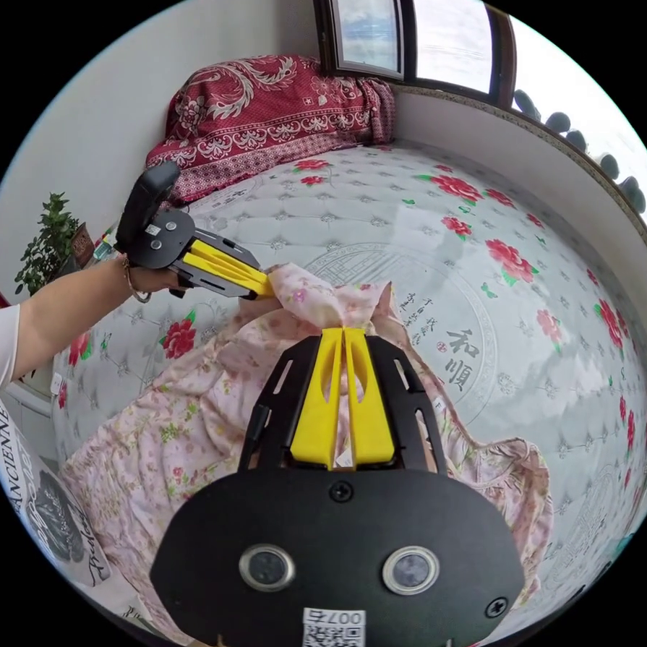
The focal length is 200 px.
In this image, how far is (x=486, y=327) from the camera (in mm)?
259

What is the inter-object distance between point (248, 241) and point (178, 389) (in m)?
0.318

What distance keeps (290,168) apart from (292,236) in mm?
466

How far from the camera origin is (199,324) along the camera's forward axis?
0.306m

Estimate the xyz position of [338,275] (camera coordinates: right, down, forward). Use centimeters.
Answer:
(2.5, -8.1, 33.2)

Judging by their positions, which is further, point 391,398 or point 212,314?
point 212,314

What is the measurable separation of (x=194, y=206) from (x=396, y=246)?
68.7 centimetres

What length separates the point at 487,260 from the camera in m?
0.332

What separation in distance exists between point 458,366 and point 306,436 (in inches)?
10.21

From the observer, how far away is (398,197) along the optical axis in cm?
46.3

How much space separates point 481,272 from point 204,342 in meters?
0.512

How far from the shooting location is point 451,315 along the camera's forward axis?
27.6cm

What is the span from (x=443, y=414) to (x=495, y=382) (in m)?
0.110

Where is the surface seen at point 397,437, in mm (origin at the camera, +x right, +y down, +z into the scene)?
(25, 38, 58)

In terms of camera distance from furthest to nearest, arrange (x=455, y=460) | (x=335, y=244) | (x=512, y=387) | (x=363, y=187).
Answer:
(x=363, y=187), (x=335, y=244), (x=512, y=387), (x=455, y=460)

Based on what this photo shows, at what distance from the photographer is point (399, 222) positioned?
402 mm

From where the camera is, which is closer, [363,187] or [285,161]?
[363,187]

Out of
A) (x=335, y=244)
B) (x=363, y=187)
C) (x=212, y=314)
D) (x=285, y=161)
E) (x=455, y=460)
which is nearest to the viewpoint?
(x=455, y=460)

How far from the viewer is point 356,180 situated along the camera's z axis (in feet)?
1.741

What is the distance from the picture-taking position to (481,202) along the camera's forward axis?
461mm

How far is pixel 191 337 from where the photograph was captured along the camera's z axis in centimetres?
29.5

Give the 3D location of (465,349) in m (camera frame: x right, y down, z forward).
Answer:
(0.204, 0.035, 0.246)
